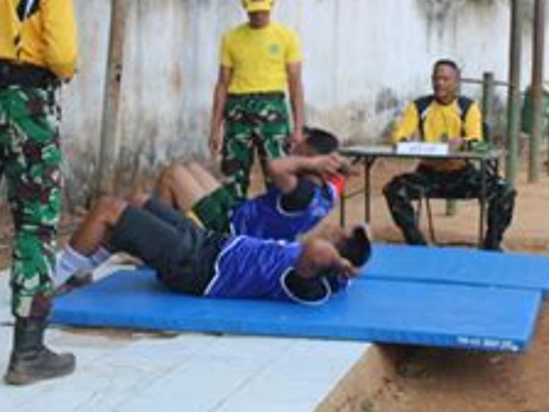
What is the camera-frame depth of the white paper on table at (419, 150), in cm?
727.7
